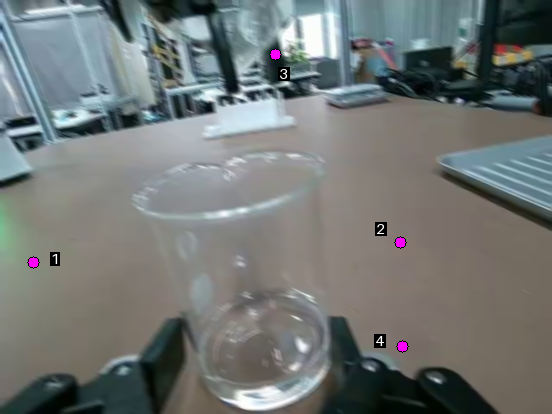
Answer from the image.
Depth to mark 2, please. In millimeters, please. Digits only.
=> 255
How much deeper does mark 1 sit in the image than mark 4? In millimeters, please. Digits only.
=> 155
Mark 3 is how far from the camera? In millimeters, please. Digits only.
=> 360
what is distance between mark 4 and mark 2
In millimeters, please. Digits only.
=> 104
